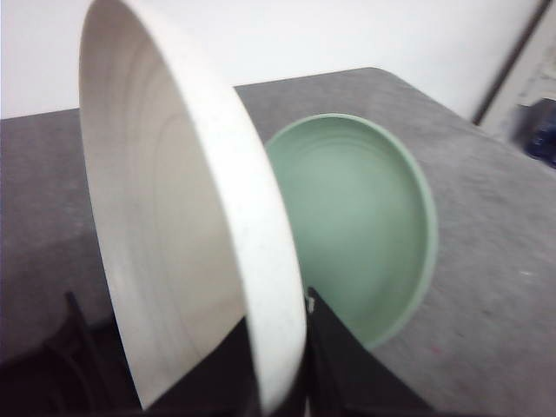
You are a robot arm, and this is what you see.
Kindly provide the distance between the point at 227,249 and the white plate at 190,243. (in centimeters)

~3.1 centimeters

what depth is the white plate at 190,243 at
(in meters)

~0.183 meters

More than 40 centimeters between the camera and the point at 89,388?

no

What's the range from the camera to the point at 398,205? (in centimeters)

~31.1 centimeters

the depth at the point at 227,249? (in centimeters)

~15.9 centimeters

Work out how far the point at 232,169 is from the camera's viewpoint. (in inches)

~3.0 inches

